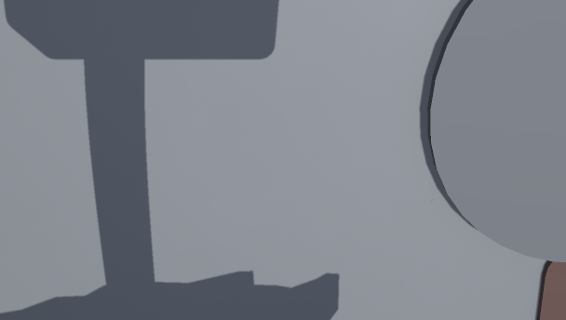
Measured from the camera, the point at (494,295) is 15 cm away.
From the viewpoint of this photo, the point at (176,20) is 13 cm away.
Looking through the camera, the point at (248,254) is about 15 cm away.
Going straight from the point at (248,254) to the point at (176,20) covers 8 cm.
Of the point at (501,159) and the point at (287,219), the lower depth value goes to the point at (501,159).
